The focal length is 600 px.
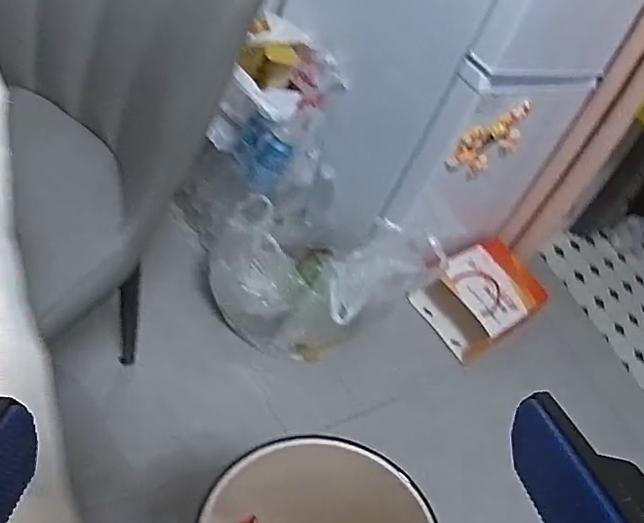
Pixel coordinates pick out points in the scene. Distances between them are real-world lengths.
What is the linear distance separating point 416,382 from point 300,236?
38.4cm

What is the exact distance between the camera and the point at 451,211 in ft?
3.884

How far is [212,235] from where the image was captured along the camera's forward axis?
3.578 ft

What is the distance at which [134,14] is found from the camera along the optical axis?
620mm

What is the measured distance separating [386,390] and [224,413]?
0.333m

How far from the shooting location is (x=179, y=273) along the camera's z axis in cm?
118.2

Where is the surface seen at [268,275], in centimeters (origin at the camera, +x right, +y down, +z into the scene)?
(-9.1, 2.4, 102.9)

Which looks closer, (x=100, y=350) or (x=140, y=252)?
(x=140, y=252)

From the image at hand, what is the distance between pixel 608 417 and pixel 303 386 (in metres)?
0.784

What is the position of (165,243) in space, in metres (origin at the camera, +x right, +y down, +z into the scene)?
(-0.325, -0.037, 1.220)

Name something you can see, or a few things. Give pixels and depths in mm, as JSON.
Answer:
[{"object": "red-and-white carton", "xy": [478, 297], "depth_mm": 1275}, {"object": "grey chair", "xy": [135, 18], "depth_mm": 619}]

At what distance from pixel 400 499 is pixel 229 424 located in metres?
0.495

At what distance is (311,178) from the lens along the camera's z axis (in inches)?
45.53

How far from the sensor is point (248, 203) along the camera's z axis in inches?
39.59

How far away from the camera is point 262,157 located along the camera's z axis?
3.399 feet

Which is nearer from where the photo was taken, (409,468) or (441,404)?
(409,468)

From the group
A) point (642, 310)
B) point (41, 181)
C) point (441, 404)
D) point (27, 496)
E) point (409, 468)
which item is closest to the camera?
point (27, 496)

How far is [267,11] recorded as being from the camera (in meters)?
1.228
